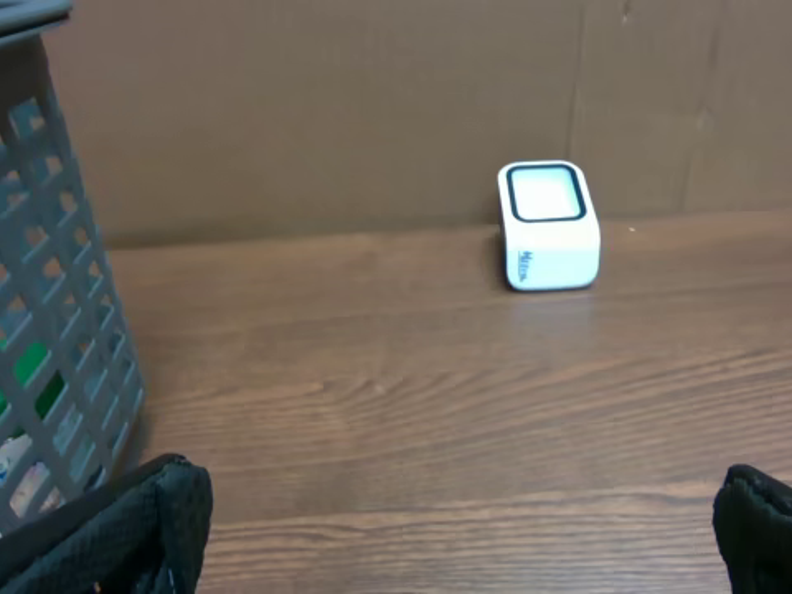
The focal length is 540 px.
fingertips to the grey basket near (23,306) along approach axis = 151 millimetres
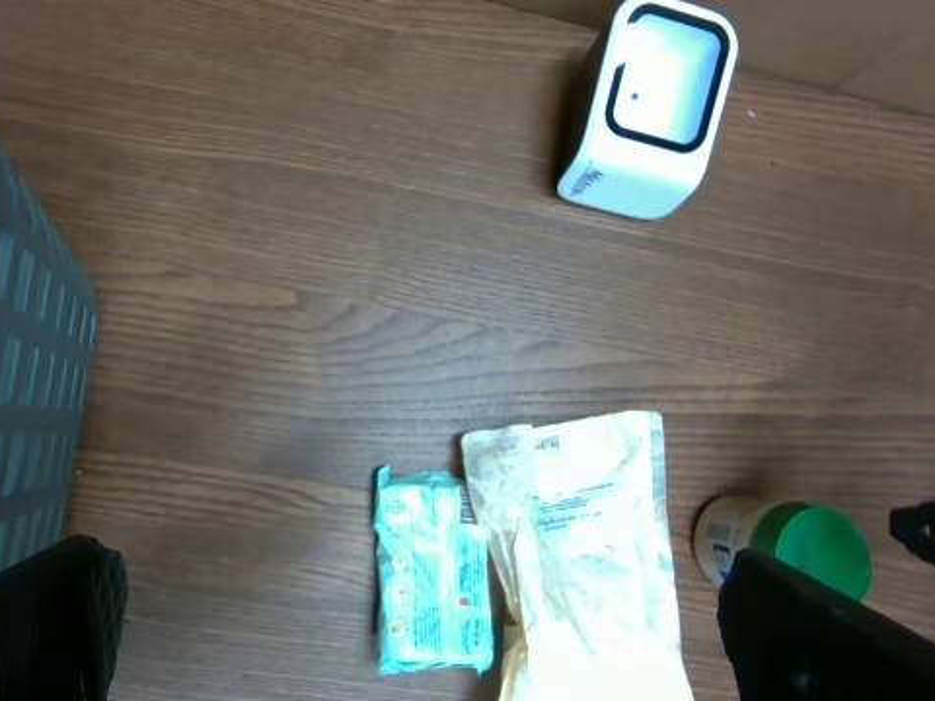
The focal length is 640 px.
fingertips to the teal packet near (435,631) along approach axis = 199 millimetres
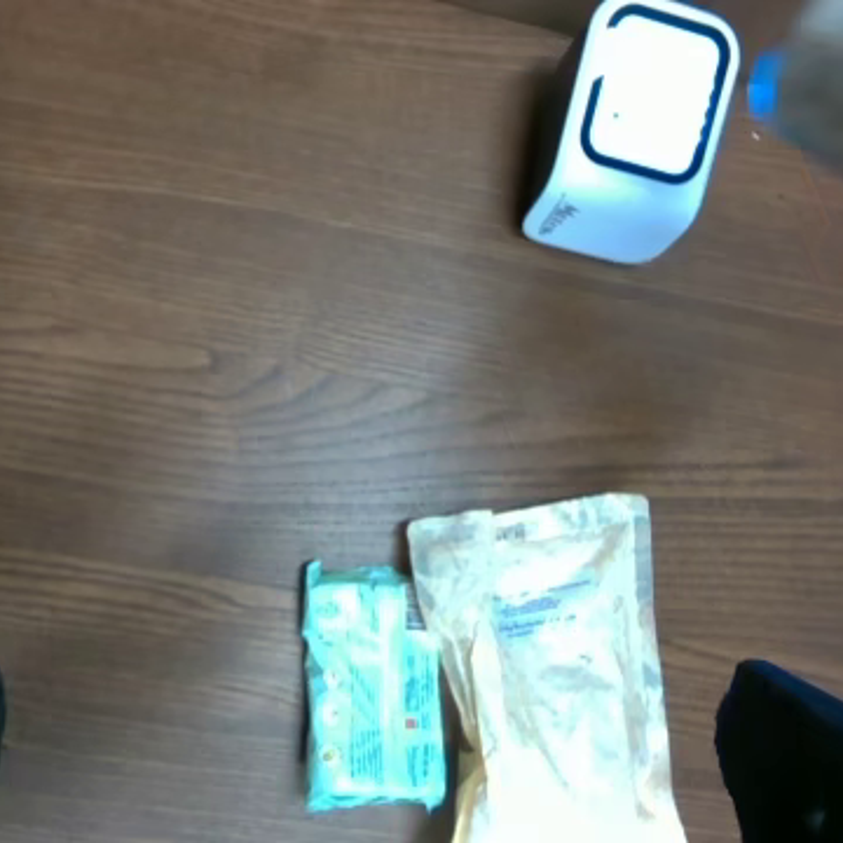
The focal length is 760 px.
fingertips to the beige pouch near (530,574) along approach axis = 271 millimetres
